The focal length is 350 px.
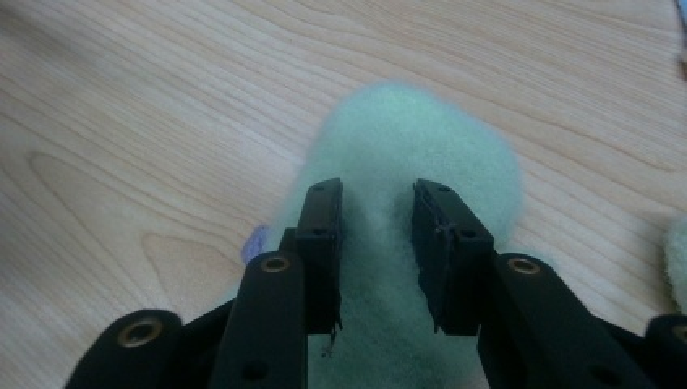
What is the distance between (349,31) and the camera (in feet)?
0.542

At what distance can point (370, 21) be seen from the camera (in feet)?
0.554

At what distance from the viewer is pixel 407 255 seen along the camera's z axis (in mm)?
90

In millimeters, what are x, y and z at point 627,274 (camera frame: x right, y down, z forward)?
(95, 27, 117)

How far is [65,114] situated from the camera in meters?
0.140

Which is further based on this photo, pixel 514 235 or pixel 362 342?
pixel 514 235

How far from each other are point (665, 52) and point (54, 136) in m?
0.267

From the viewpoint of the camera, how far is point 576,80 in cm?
15.5

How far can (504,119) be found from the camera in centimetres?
14.5

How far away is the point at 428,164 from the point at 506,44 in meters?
0.111

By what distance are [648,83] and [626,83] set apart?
0.010 metres

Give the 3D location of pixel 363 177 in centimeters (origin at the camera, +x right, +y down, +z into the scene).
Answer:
(0.6, -0.4, 9.3)

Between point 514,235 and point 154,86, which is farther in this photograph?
point 154,86

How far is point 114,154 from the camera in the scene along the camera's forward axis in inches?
5.20

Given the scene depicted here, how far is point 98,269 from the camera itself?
0.113 meters

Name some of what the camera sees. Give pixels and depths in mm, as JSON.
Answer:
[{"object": "green mitten", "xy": [413, 146], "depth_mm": 93}]

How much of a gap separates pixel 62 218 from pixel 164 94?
2.35 inches
